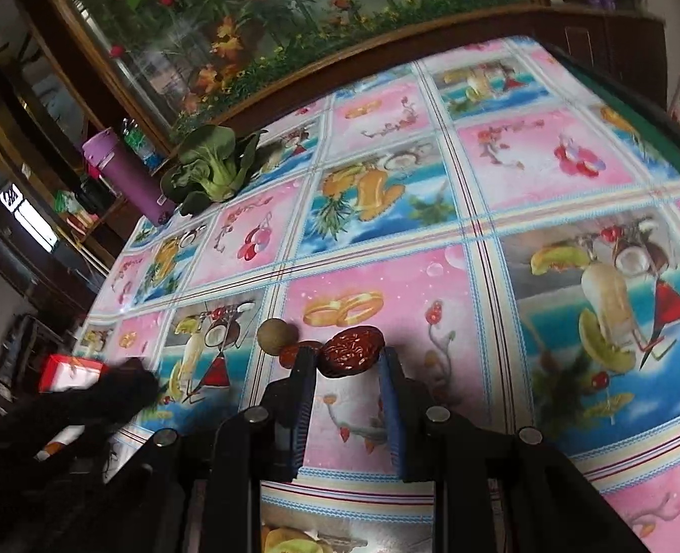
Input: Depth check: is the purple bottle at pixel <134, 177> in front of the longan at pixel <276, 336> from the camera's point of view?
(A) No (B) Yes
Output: (A) No
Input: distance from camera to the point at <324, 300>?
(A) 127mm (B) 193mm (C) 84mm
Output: (B) 193mm
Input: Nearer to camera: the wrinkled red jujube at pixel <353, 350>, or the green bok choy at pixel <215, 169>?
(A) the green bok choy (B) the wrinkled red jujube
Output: (B) the wrinkled red jujube
